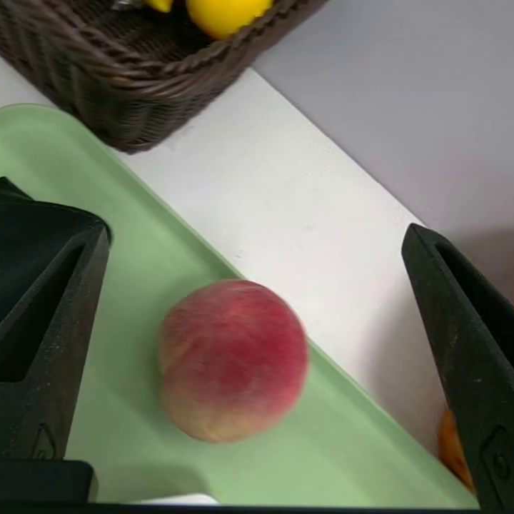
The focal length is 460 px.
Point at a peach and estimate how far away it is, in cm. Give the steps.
Pixel: (233, 352)
Endpoints: (229, 281), (237, 440)
Size in the image = sqrt((237 - 229)**2 + (440 - 281)**2) = 159 px
True size ~ 6.8 cm
Depth = focal length * true size / size in the image = 460 * 6.8 / 159 = 19.7 cm
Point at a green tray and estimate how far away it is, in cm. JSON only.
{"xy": [335, 457], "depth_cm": 25.3}
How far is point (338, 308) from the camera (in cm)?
30.2
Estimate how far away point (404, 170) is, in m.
0.353
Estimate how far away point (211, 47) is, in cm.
21.9
